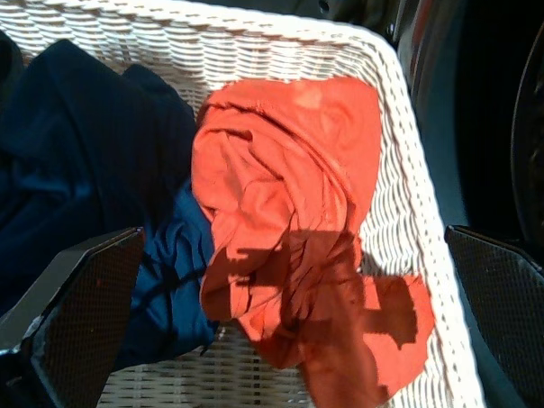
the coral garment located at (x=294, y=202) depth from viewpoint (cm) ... 21
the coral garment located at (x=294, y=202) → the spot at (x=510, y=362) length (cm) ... 14
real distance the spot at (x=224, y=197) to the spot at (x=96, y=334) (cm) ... 14
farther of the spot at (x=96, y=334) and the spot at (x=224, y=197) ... spot at (x=224, y=197)
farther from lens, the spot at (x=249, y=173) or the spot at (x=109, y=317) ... spot at (x=249, y=173)
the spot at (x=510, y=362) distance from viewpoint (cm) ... 8
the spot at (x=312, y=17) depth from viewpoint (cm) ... 23
